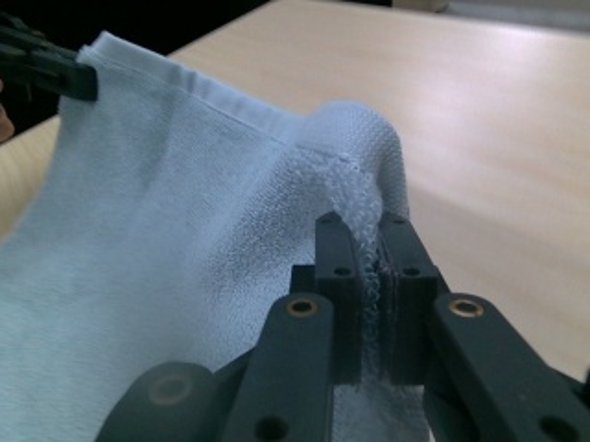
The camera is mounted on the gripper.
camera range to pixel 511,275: 20.8 cm
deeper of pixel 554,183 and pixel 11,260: Pixel 11,260
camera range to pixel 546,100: 29.8 cm
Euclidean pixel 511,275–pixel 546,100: 17.2 cm
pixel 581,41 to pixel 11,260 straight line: 51.2 cm
